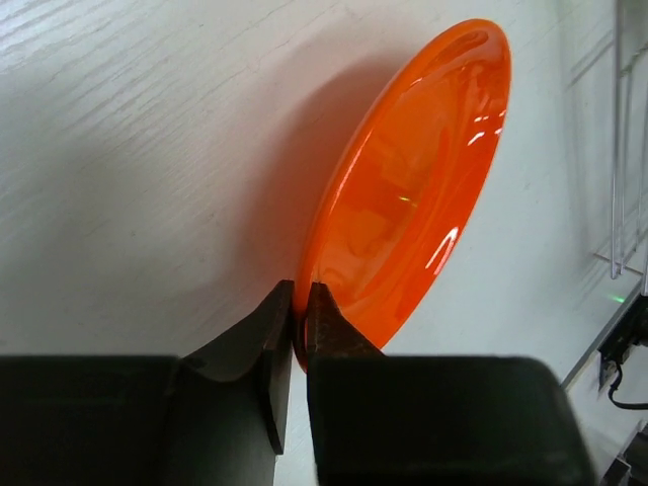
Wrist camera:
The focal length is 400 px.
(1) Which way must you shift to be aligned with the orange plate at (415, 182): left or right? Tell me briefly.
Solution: For the orange plate at (415, 182), it's right.
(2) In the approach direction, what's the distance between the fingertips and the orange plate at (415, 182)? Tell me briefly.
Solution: 63 mm ahead.
